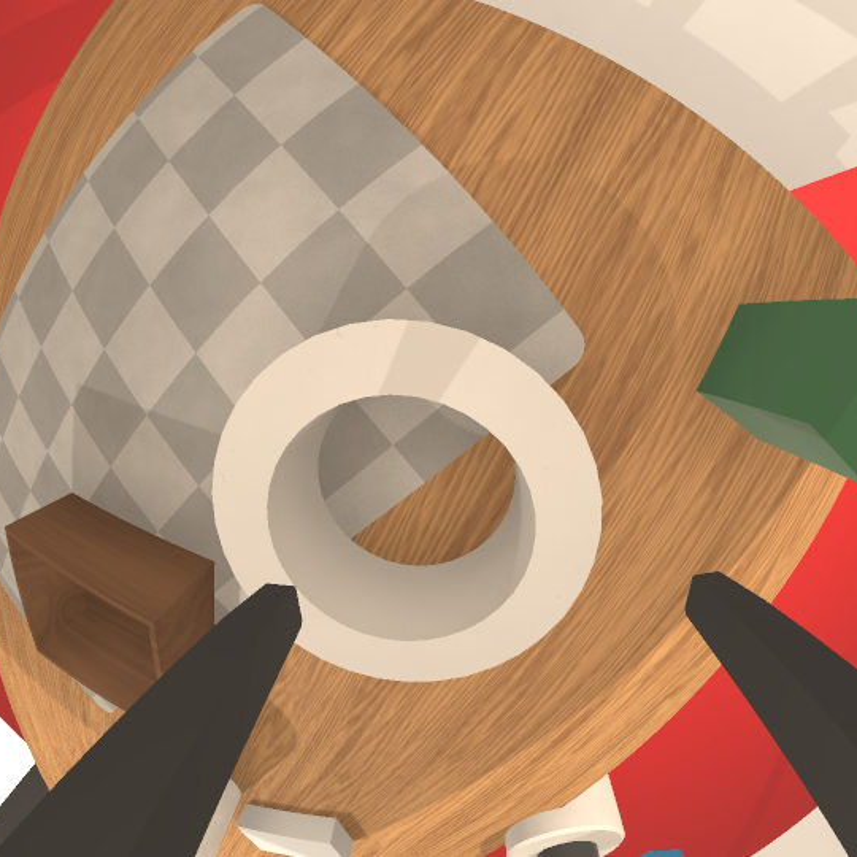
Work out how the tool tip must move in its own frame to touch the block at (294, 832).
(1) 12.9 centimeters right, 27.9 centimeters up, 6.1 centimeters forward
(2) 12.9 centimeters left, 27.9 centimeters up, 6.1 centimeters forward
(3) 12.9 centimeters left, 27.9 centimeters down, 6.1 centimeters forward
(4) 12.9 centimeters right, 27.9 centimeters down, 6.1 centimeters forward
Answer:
3
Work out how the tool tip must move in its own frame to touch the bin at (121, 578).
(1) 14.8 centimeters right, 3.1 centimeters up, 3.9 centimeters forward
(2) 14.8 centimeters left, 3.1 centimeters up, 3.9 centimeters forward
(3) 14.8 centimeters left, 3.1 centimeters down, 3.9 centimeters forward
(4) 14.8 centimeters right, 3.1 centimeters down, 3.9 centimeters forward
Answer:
3
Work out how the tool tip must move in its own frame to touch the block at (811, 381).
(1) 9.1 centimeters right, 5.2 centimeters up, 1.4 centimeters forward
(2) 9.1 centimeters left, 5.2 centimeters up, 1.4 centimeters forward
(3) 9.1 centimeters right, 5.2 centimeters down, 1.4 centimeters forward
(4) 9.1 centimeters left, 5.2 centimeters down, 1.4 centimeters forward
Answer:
1
